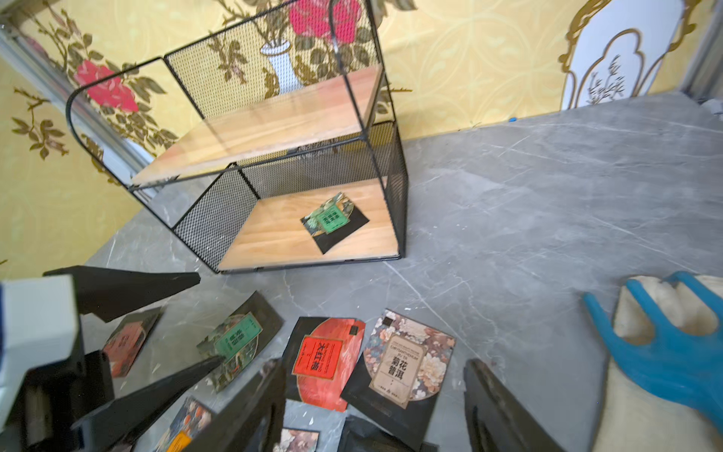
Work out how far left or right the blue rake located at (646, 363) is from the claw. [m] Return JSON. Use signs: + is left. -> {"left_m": -0.190}
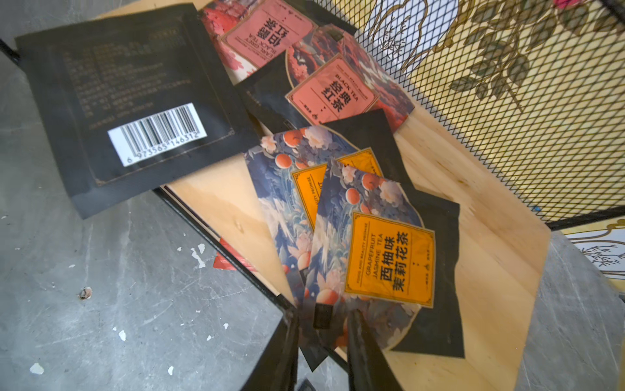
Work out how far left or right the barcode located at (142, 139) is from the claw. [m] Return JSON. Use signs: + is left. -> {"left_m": 0.080}
